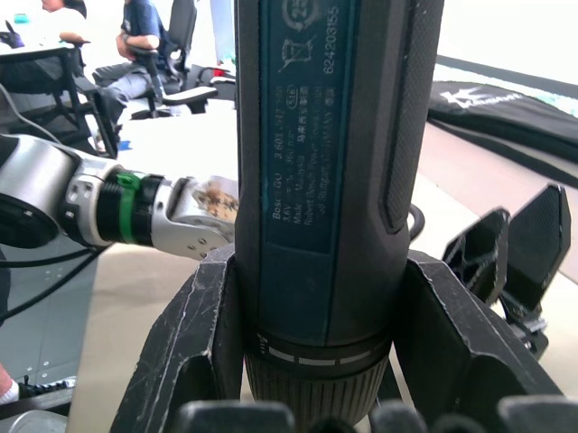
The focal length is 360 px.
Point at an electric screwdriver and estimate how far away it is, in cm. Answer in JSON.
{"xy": [336, 72], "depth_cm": 5.7}
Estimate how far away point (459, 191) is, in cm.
43.5
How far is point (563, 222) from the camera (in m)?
0.15
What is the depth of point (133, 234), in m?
0.25
